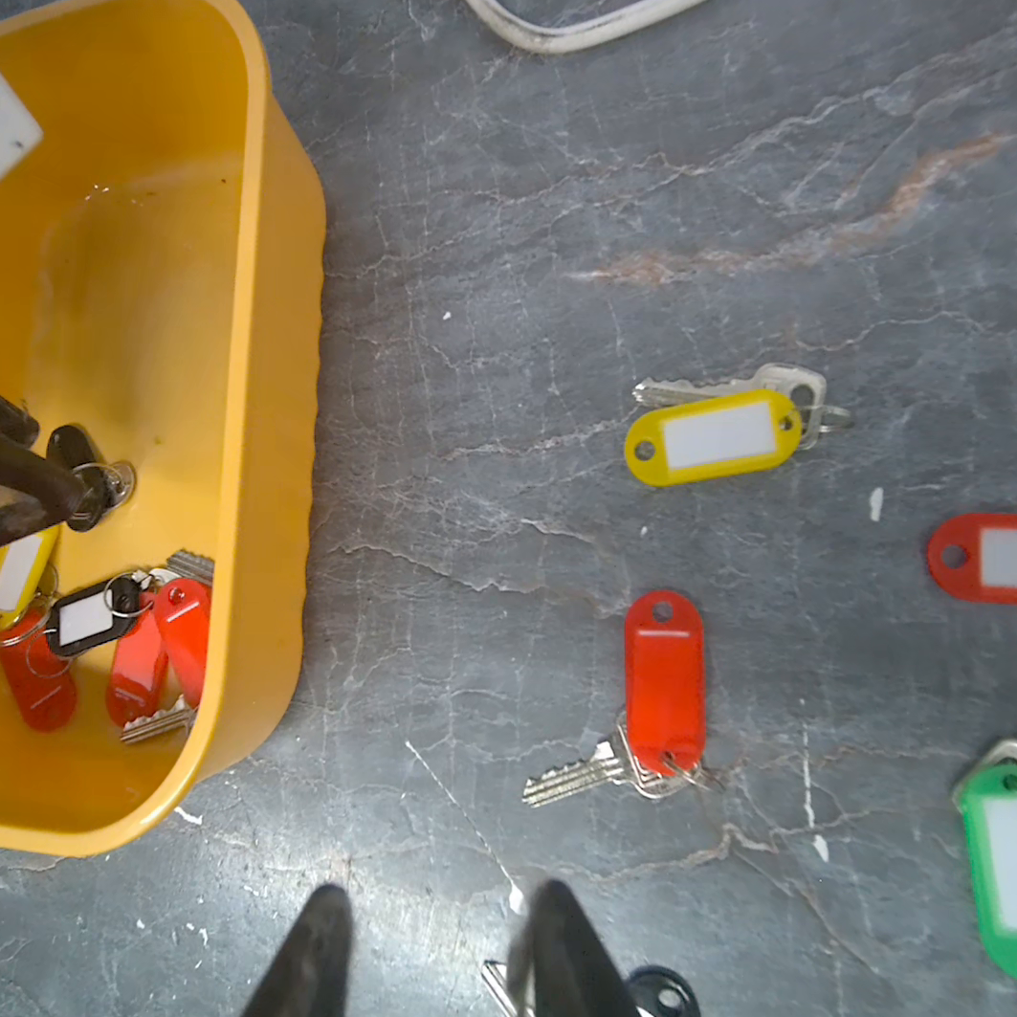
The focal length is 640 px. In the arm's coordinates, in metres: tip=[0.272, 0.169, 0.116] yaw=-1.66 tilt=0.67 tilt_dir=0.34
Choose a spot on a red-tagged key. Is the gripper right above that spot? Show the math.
Red-tagged key: at (666, 699)
Spot straight below the gripper: (557, 757)
Gap right in the picture ≈ 0.033 m
Gap up in the picture ≈ 0.018 m
Picture right, in the arm's axes = (cos(yaw), sin(yaw)) = (cos(-1.66), sin(-1.66)) = (-0.089, -0.996)
Picture up, in the arm's axes = (-sin(yaw), cos(yaw)) = (0.996, -0.089)
Move = gap right · picture right + gap up · picture up = 0.033 · (-0.089, -0.996) + 0.018 · (0.996, -0.089) = (0.015, -0.034) m
Target = tip + move = (0.272, 0.169) + (0.015, -0.034) = (0.287, 0.135) m
Distance to move = √(0.015² + (-0.034)²) = 0.037 m
Lined up (within 0.02 m)? 0.037 ≥ 0.02, so no
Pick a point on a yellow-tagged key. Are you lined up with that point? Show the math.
Yellow-tagged key: at (737, 432)
Spot straight below the gripper: (557, 757)
Gap right in the picture ≈ 0.055 m
Gap up in the picture ≈ 0.091 m
Picture right, in the arm's axes = (cos(yaw), sin(yaw)) = (cos(-1.66), sin(-1.66)) = (-0.089, -0.996)
Picture up, in the arm's axes = (-sin(yaw), cos(yaw)) = (0.996, -0.089)
Move = gap right · picture right + gap up · picture up = 0.055 · (-0.089, -0.996) + 0.091 · (0.996, -0.089) = (0.086, -0.063) m
Target = tip + move = (0.272, 0.169) + (0.086, -0.063) = (0.358, 0.106) m
Distance to move = √(0.086² + (-0.063)²) = 0.107 m
Lined up (within 0.02 m)? 0.107 ≥ 0.02, so no
